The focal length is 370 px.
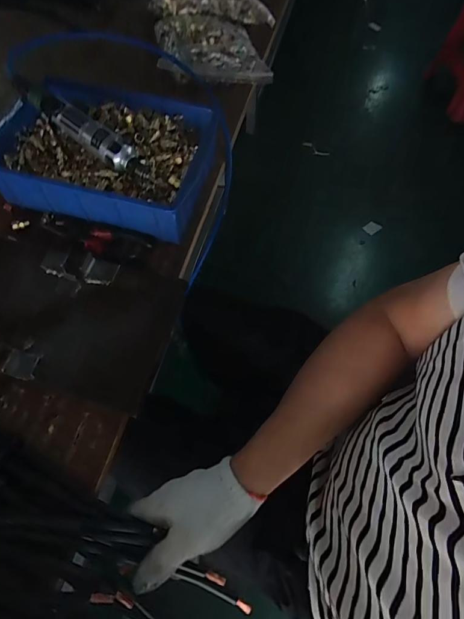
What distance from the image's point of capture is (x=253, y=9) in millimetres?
645

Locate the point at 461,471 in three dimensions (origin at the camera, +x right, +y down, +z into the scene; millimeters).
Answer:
(141, 100, 232)

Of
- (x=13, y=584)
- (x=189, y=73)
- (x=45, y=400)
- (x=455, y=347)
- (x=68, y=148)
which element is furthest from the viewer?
(x=189, y=73)

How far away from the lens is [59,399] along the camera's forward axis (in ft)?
1.415

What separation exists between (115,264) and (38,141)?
216 mm

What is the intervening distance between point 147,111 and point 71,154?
0.138 m

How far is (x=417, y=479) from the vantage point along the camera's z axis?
0.274m

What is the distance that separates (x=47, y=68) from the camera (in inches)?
21.43

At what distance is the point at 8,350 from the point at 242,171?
3.059 feet

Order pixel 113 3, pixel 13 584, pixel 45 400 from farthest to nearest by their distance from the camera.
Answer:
pixel 113 3 > pixel 45 400 > pixel 13 584

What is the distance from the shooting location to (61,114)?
1.605ft

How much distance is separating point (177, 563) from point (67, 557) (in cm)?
10.4

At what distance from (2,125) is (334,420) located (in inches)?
22.17

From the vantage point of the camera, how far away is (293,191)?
1.371 m

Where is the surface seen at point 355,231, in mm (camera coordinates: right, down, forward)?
(479, -300, 1456)

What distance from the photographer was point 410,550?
253 mm

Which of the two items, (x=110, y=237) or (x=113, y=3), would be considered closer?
(x=110, y=237)

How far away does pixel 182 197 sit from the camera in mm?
505

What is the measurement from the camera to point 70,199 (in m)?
0.496

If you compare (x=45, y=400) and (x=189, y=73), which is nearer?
(x=45, y=400)

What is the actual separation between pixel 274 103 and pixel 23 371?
85.2 centimetres

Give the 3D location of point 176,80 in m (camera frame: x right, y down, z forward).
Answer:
(-0.092, -0.380, 0.622)

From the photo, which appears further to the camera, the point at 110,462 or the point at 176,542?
the point at 110,462
